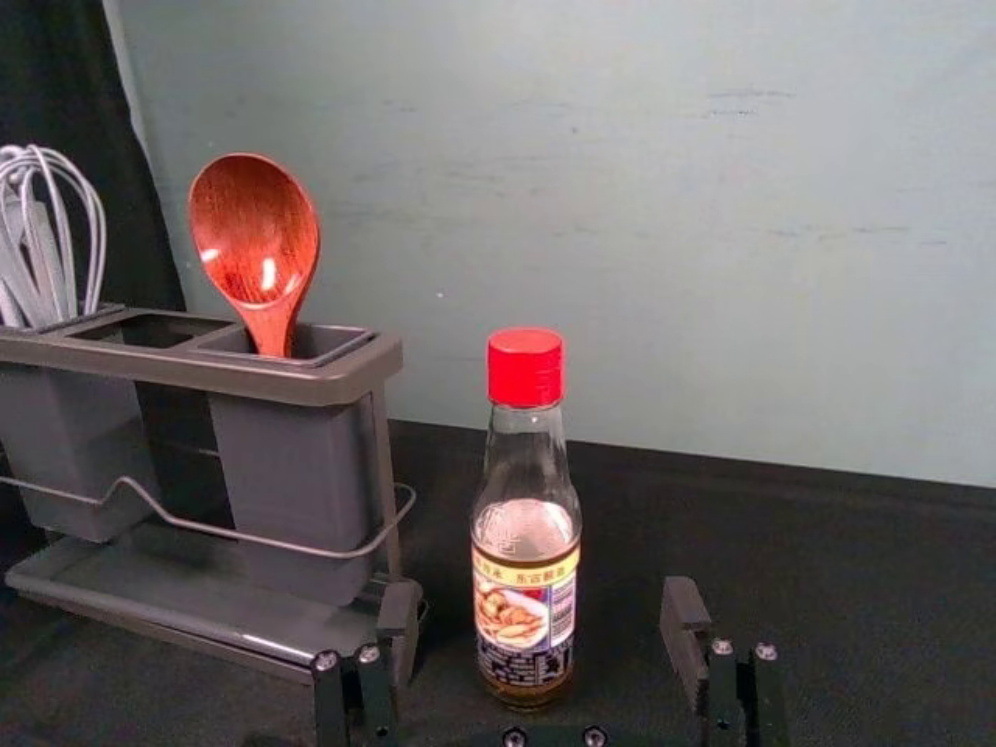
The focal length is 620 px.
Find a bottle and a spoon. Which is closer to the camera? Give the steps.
Bottle: at (526, 509), depth ≈ 23.9 cm
Spoon: at (254, 221), depth ≈ 27.6 cm
Compare the depths: 23.9 < 27.6
Answer: bottle
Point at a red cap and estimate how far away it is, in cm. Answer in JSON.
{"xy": [523, 354], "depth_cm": 21.8}
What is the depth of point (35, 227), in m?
0.301
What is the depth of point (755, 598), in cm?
35.3
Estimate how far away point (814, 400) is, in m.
0.751
